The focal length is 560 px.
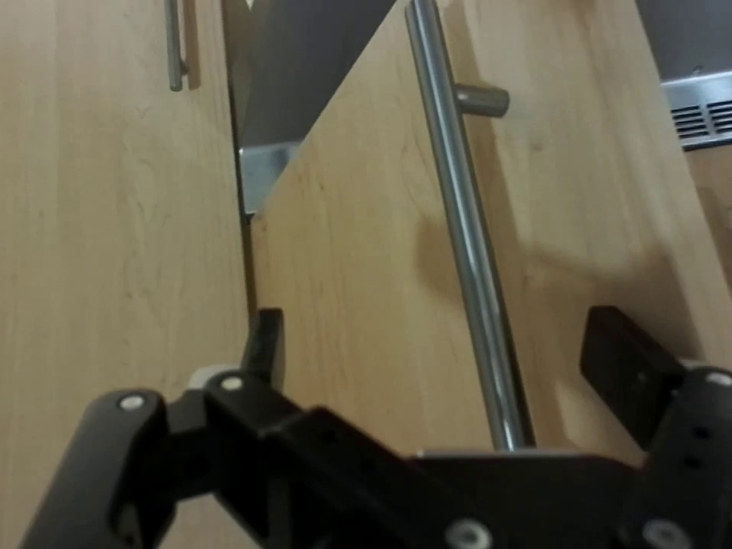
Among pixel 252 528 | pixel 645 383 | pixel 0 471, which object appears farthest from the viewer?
pixel 0 471

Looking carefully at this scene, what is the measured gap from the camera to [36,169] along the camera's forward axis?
20.41 inches

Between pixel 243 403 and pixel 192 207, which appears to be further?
pixel 192 207

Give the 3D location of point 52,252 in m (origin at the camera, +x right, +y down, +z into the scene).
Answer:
(-0.287, -0.021, 0.497)

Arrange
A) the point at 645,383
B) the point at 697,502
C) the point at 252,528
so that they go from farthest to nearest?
the point at 645,383
the point at 252,528
the point at 697,502

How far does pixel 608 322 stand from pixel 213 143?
444 millimetres

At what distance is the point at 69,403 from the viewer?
1.512 feet

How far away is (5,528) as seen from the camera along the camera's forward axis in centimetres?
43.6

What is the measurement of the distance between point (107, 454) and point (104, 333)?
0.43 m

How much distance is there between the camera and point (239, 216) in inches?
19.82

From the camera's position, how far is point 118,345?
1.553 feet

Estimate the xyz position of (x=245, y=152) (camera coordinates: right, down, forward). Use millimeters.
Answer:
(-112, -114, 516)

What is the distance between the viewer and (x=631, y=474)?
0.09 metres

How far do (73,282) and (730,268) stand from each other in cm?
56.4

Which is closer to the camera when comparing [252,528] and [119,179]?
[252,528]

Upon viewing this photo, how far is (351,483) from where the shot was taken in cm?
8.1

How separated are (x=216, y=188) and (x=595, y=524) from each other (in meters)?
0.47

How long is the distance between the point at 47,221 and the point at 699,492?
551 millimetres

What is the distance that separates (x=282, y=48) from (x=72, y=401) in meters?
0.34

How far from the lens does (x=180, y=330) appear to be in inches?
18.74

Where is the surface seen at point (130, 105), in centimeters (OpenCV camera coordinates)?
(-22.9, -16.5, 53.3)

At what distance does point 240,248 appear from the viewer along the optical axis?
495 mm

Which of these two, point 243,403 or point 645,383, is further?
point 645,383
